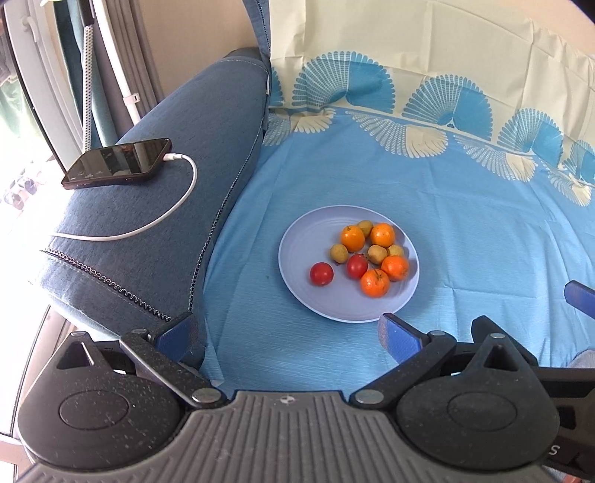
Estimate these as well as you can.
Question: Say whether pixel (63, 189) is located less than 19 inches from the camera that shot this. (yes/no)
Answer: yes

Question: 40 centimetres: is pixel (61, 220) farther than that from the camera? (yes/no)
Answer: no

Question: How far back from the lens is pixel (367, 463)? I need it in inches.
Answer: 1.5 inches

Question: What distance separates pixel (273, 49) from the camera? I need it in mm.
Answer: 544 millimetres

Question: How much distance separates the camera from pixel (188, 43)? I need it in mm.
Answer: 700 millimetres

